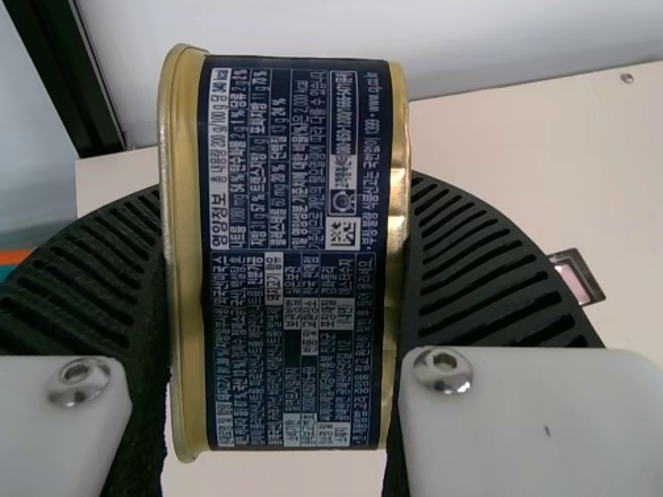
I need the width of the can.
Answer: 1.8 inches
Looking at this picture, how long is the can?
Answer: 3.2 inches
